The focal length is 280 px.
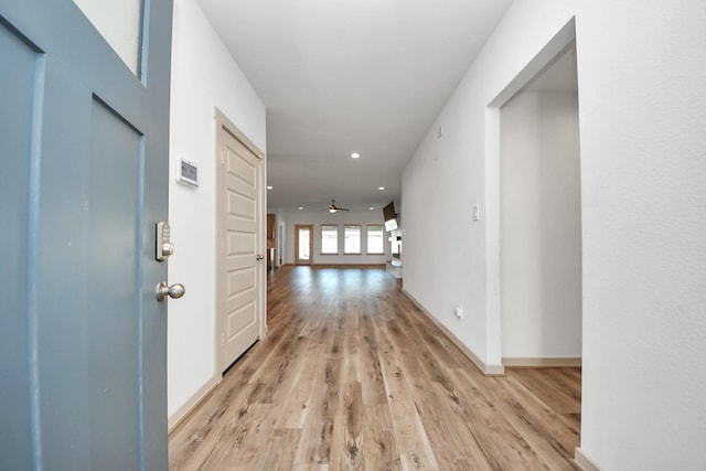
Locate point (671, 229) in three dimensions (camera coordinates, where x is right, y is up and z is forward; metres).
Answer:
(1.06, 0.02, 0.94)

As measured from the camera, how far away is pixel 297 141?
4.32 meters

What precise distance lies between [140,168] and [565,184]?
2.99 meters

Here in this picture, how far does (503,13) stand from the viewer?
6.34ft

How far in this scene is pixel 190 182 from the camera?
175 centimetres

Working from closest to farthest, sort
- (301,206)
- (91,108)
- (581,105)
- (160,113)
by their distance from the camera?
(91,108) < (160,113) < (581,105) < (301,206)

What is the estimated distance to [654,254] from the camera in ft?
3.23

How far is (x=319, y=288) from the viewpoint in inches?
260

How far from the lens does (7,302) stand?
1.33ft

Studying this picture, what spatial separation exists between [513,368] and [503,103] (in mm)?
2200

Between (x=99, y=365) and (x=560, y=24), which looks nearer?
(x=99, y=365)

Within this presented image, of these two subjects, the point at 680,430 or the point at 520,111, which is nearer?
the point at 680,430

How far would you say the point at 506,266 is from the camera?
245cm

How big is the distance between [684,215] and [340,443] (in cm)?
170

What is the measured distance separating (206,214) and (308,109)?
6.44 ft

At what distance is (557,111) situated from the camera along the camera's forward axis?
2471mm

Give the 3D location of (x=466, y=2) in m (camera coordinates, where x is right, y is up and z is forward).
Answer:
(0.74, 1.52, 1.83)

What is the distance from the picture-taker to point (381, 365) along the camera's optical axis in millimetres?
2408

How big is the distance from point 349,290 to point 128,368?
225 inches

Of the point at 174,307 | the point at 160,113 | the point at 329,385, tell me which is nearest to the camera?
the point at 160,113

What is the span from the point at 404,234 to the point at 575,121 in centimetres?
399

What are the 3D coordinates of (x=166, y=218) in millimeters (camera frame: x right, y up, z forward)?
(-590, 52, 883)

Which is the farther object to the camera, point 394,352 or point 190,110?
point 394,352
